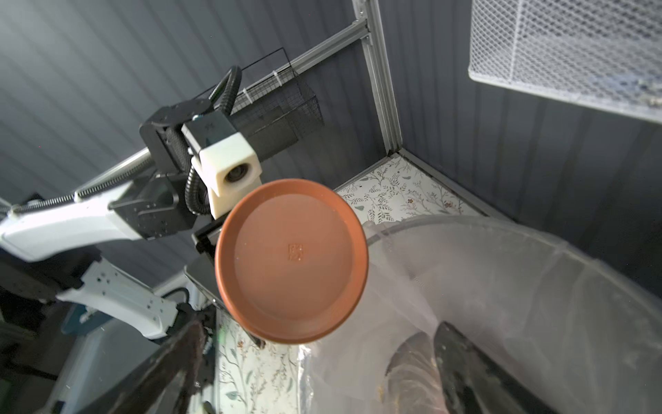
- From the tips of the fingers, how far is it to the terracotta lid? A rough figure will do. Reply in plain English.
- Approximately 36mm.
